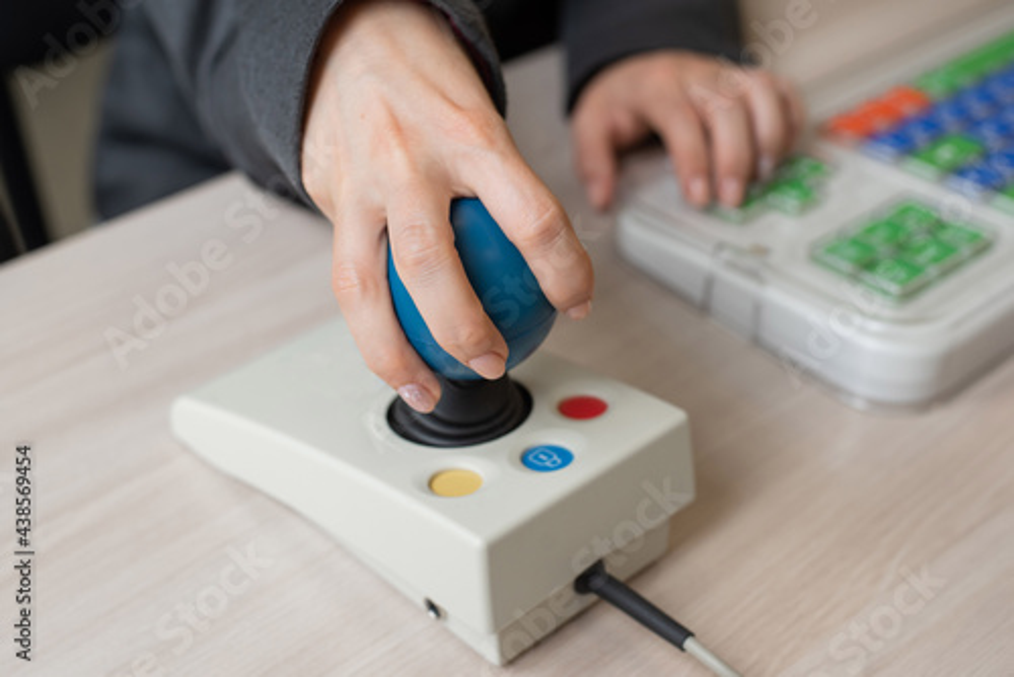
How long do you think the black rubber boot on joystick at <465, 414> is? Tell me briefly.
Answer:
Somewhere around 1.8 inches.
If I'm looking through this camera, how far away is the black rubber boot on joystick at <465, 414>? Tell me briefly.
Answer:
Depth: 20.4 inches.
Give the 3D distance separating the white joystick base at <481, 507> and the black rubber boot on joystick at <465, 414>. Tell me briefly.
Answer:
Approximately 1.7 inches.
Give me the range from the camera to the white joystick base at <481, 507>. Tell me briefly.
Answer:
Somewhere near 19.1 inches.
